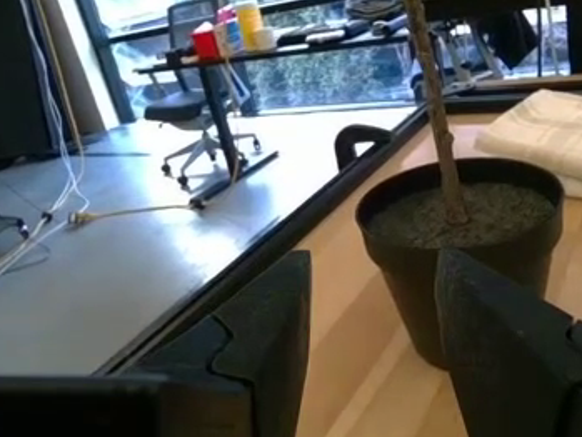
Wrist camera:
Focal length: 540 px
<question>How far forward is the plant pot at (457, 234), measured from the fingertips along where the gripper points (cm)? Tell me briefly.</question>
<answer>Approximately 19 cm.</answer>
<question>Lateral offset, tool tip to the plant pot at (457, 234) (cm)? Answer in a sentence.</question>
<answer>It comes to 6 cm to the right.</answer>
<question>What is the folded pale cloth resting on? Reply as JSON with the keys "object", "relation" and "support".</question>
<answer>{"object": "folded cloth", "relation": "on", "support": "wooden table"}</answer>
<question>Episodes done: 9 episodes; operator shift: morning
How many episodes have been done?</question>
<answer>9 episodes have been done.</answer>
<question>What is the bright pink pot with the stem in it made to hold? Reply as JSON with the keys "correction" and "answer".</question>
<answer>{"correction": "The pot is black, not bright pink.", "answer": "a plant"}</answer>
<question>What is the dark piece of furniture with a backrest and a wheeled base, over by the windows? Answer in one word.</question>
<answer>Chair</answer>
